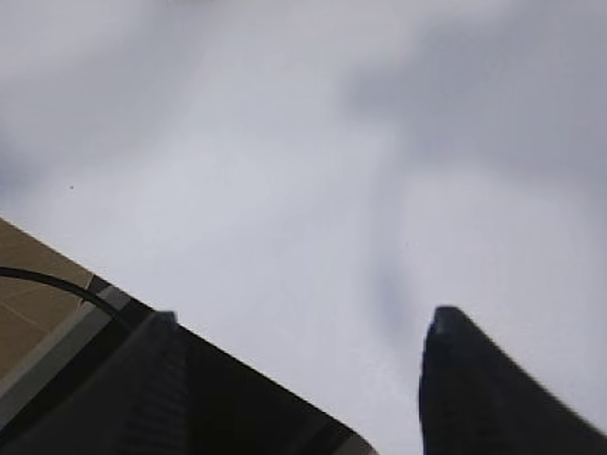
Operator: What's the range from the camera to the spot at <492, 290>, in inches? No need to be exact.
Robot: 13 inches
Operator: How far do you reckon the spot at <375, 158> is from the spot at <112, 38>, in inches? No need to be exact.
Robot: 6 inches
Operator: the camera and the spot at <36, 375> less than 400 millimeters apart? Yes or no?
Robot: No
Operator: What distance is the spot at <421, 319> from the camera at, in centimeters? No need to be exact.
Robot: 33 centimeters
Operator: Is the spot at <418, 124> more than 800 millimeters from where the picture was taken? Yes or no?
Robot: No
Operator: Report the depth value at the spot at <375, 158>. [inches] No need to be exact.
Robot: 13 inches
